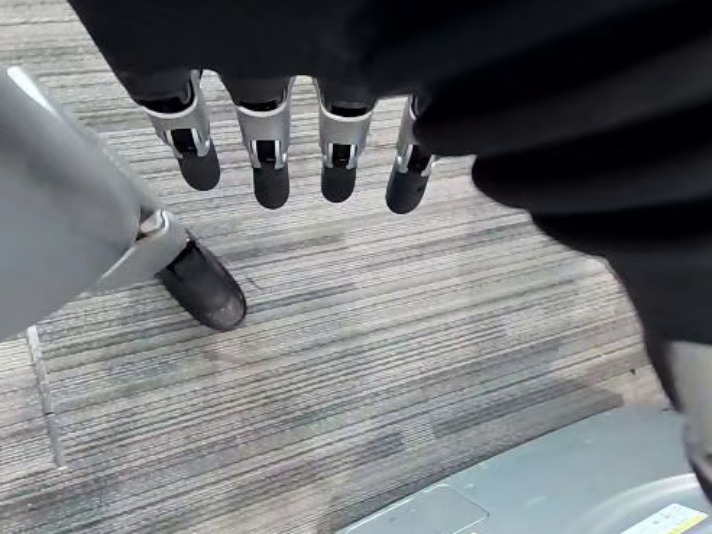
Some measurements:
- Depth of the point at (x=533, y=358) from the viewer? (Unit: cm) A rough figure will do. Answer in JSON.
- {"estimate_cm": 70}
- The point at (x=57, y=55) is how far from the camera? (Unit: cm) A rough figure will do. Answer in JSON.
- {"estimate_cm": 52}
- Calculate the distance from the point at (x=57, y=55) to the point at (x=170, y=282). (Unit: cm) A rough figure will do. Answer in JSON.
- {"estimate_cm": 32}
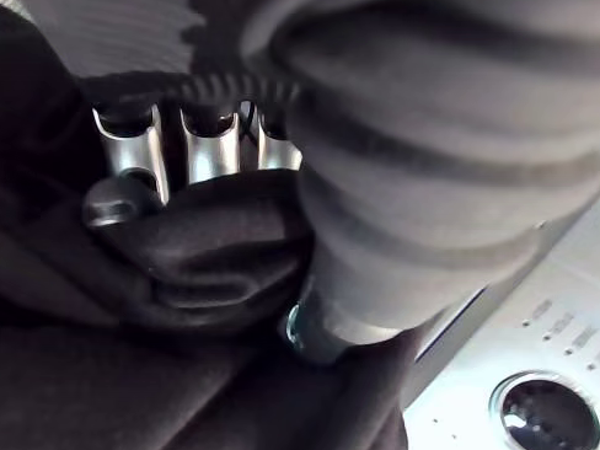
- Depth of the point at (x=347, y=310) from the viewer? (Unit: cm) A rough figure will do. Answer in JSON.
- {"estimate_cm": 8}
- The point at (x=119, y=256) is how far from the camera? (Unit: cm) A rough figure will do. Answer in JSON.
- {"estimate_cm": 7}
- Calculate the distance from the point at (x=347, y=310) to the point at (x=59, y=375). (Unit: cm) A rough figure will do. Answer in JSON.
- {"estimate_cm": 5}
